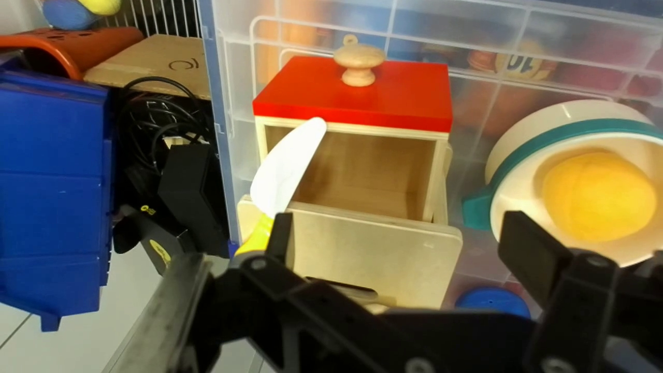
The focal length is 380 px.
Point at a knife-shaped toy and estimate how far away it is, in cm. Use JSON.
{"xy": [290, 165], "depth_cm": 22.2}
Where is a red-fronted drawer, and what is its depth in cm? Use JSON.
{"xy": [311, 99], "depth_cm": 22.6}
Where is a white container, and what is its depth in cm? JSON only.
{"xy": [564, 125], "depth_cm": 24.8}
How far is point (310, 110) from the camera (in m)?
0.220
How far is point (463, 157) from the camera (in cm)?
32.6
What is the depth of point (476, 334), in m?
0.085
